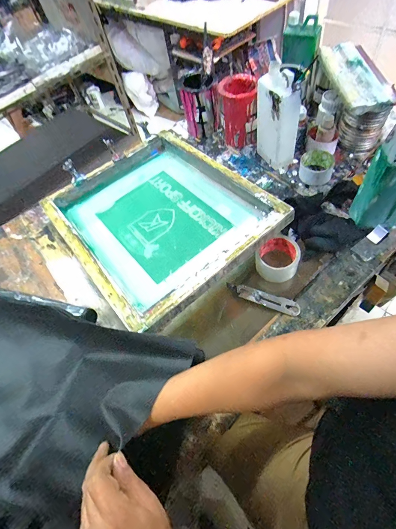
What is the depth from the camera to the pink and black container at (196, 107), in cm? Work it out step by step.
Edges: (193, 73), (206, 138)
Actual size across the line of sight ≈ 19.6 cm
Apparent size = √((206 − 193)² + (138 − 73)²) = 66 px
Focal length ≈ 270 px
Depth = focal length × actual size / apparent size = 270 × 19.6 / 66 = 80.2 cm
